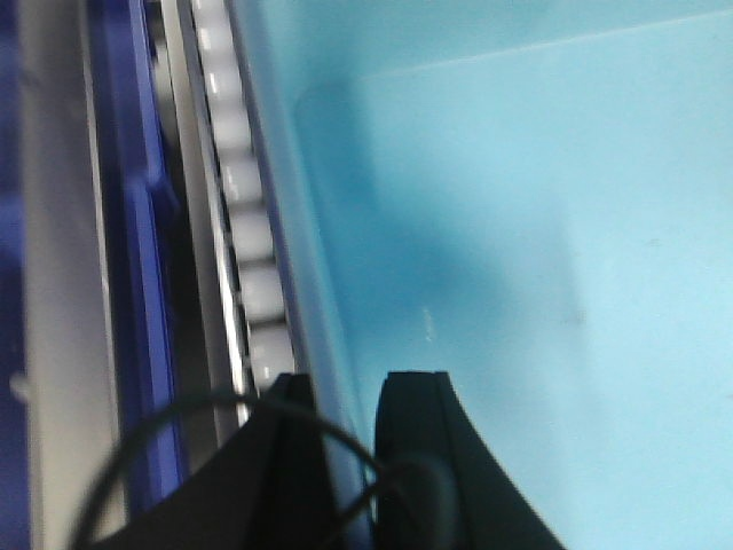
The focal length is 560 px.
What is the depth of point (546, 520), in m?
0.195
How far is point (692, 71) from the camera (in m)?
0.207
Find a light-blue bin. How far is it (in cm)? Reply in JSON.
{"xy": [515, 229], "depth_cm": 21.0}
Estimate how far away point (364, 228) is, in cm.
22.4
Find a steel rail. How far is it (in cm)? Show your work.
Pixel: (63, 288)
Opposite edges: (25, 275), (107, 272)
Span in the image = sqrt((107 - 25)**2 + (275 - 272)**2) = 82 px
True span ~ 3.5 cm
Depth = focal length * true span / span in the image = 560 * 3.5 / 82 = 23.9 cm
